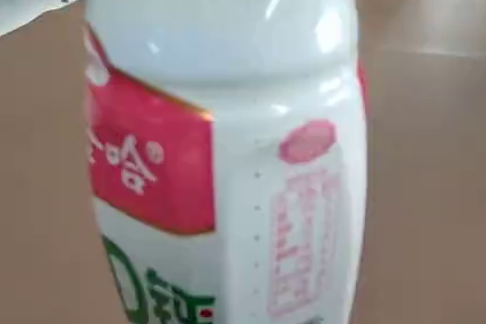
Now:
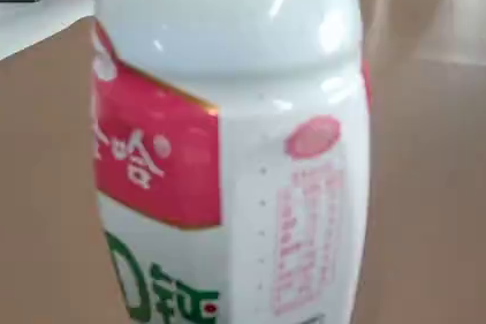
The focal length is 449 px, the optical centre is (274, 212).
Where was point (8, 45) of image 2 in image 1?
out of view
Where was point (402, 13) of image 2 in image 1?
[374, 4]
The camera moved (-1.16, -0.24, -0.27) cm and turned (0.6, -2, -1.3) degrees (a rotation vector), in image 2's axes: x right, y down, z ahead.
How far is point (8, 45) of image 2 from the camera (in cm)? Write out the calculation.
Match in image 1: out of view, so can't triangulate
Estimated depth ≈ 54.7 cm
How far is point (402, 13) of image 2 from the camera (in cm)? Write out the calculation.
Match in image 1: (374, 4)
Lens distortion: small
With the camera's turn undone = (374, 4) rotated by (-0.6, 2, 1.3) degrees = (395, 10)
Parallax in x = 395 - 402 = -7 px, too small to triangulate
Estimated depth ≈ 64.7 cm
